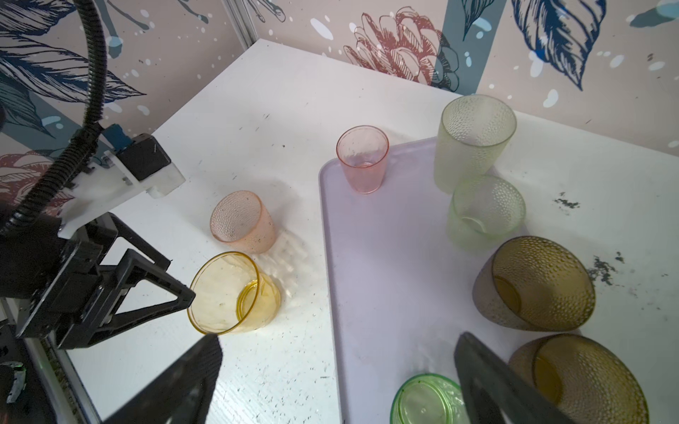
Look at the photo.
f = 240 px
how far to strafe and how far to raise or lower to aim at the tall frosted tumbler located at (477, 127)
Move 7.5 in right and 1.4 in up to align with the tall frosted tumbler located at (477, 127).

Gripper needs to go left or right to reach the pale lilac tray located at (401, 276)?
My answer: right.

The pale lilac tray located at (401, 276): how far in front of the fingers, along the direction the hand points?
Roughly 7.4 in.

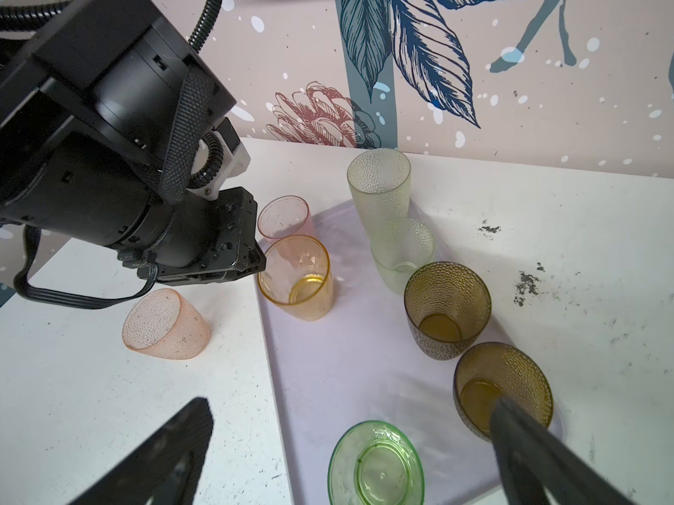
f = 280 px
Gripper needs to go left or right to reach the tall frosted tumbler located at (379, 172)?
My answer: right.

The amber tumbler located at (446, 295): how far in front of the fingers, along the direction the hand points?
Roughly 7.9 in.

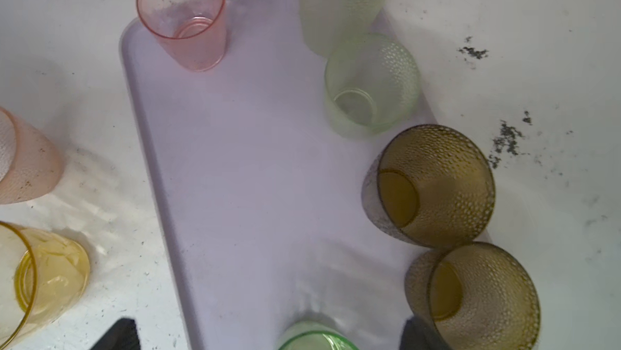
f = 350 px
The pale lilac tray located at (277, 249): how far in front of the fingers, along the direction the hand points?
Roughly 6.9 in.

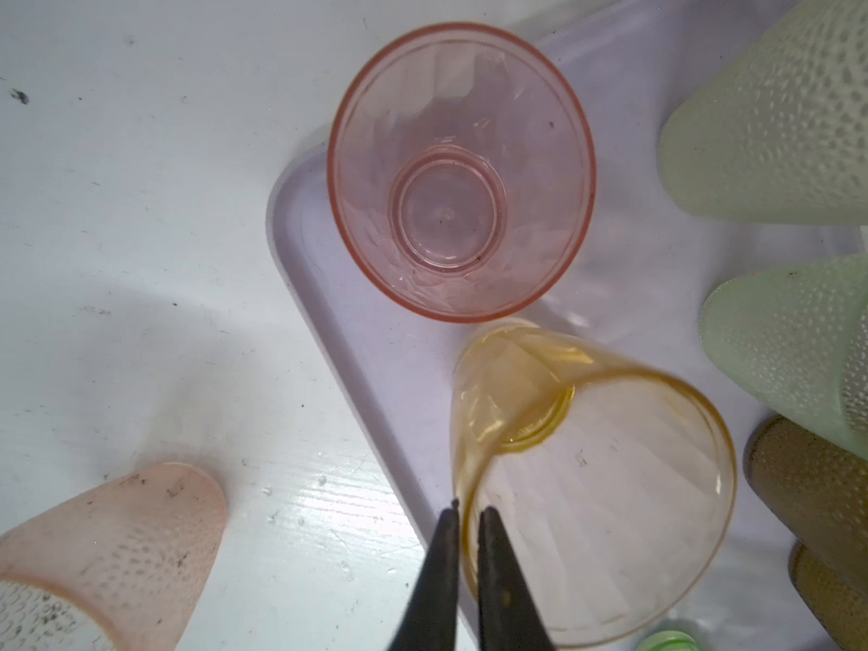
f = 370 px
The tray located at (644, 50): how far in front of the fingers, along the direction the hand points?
Roughly 5.8 in.

